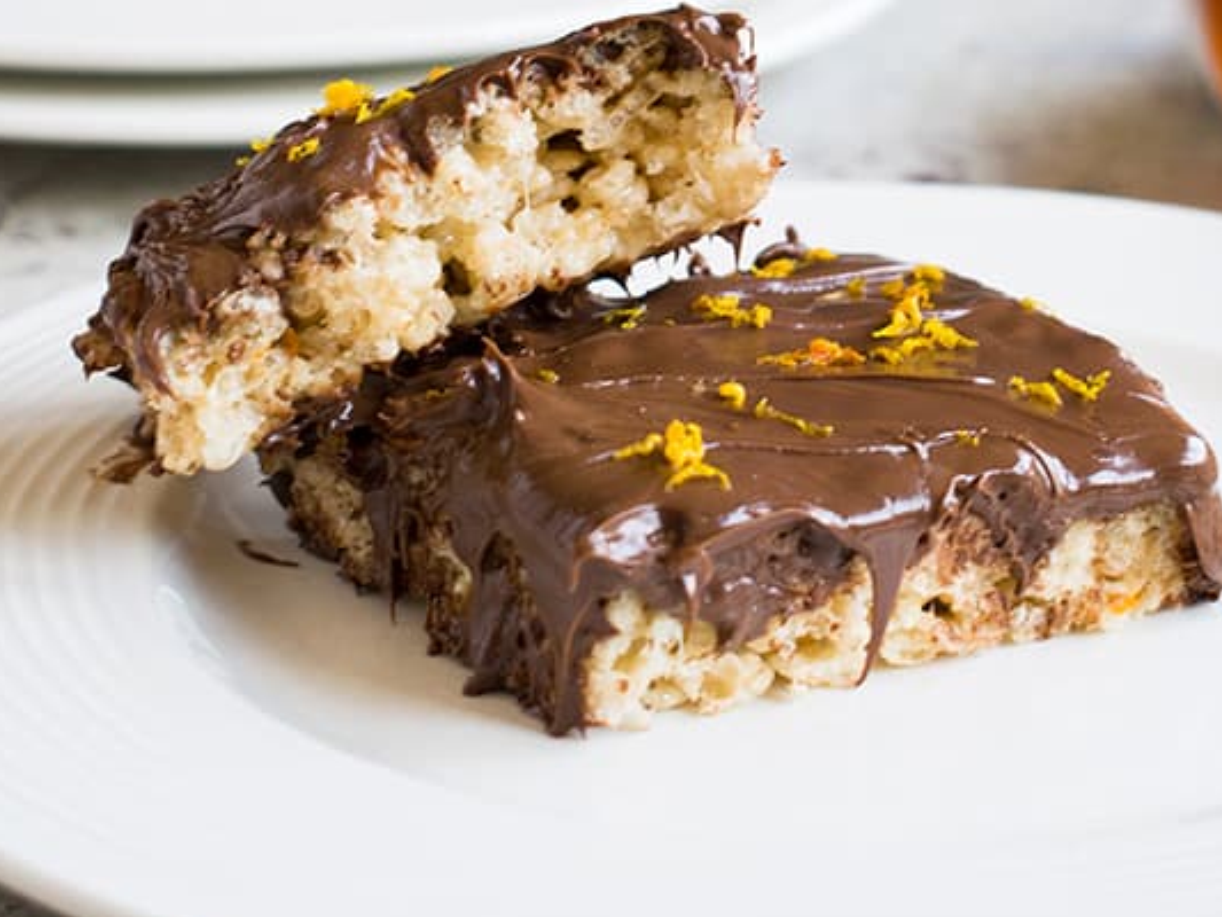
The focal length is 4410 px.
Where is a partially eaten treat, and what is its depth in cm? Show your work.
Pixel: (760, 484)
Edges: (283, 498), (1216, 471)
Size in pixels = sqrt((1216 - 283)^2 + (498 - 471)^2) = 933 px
True size ≈ 9.5 cm
Distance from the camera = focal length * true size / size in pixels = 4410 * 9.5 / 933 = 44.9 cm
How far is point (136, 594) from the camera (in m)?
0.447
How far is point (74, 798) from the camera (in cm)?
40.2
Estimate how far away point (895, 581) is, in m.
0.441
